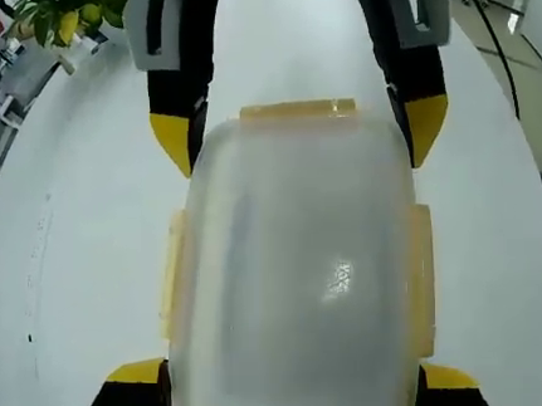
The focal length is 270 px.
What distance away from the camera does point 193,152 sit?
12.8 centimetres

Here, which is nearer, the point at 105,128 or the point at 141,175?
the point at 141,175

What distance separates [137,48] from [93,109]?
1.248 feet

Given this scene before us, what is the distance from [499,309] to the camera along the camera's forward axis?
0.122 m

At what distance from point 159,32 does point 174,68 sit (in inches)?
0.71

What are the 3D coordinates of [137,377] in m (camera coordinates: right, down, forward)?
(-0.050, 0.059, 0.071)

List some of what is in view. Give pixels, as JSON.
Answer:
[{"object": "white table", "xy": [60, 258]}, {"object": "long-side latches", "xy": [418, 272]}, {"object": "clear plastic container", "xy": [293, 296]}]

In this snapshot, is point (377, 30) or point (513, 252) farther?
point (513, 252)

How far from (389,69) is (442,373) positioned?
0.386 ft

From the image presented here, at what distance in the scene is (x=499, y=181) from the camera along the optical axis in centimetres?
15.8

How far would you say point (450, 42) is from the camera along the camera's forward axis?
23.6cm

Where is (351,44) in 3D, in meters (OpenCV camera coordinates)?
(0.085, -0.185, 0.256)

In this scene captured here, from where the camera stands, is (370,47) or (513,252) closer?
(513,252)

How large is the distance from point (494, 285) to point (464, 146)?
4.57 inches

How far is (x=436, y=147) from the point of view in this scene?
182 mm

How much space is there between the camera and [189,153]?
4.95 inches

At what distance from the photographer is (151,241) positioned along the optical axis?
21.2cm

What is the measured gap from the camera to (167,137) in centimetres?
11.7
